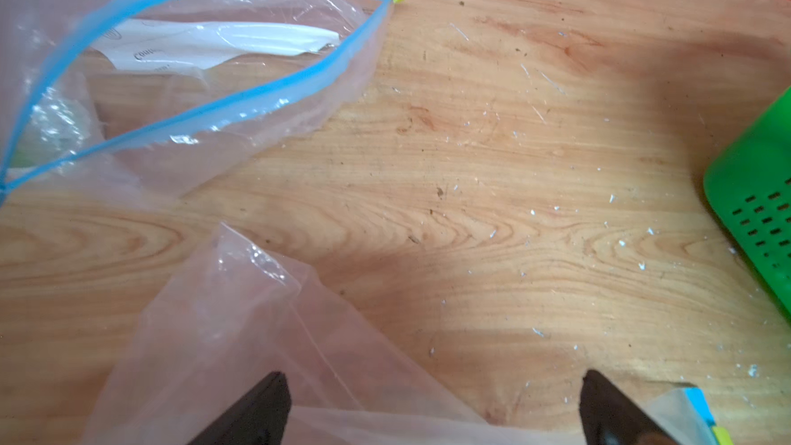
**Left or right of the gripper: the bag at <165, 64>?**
Left.

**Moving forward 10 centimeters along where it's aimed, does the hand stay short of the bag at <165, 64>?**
Yes.

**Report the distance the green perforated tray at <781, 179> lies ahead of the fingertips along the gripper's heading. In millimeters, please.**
105 millimeters.

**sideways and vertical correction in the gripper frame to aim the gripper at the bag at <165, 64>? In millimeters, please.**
Left: 173 millimeters / up: 83 millimeters.

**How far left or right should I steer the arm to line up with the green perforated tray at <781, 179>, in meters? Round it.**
Right: 0.21 meters.

